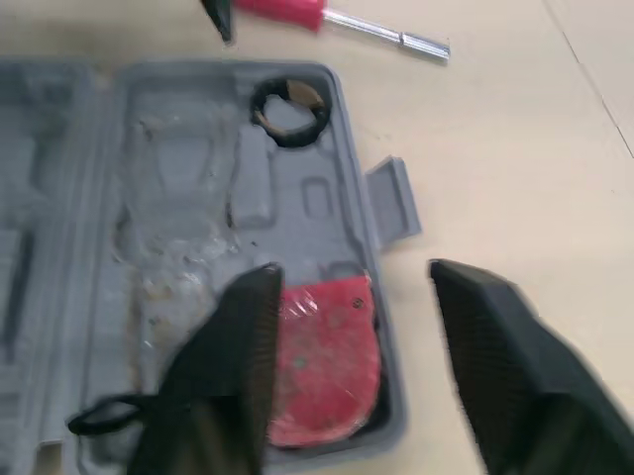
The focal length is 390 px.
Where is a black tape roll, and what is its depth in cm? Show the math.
Pixel: (295, 91)
Edge pixels: (260, 84), (318, 137)
Apparent size = sqrt((318 - 260)^2 + (137 - 84)^2) = 79 px
Real size ≈ 4.5 cm
Distance from the camera = focal length * real size / apparent size = 390 * 4.5 / 79 = 22.2 cm
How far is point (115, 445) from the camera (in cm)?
13.8
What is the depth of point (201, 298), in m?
0.175
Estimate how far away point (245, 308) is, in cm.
7.1
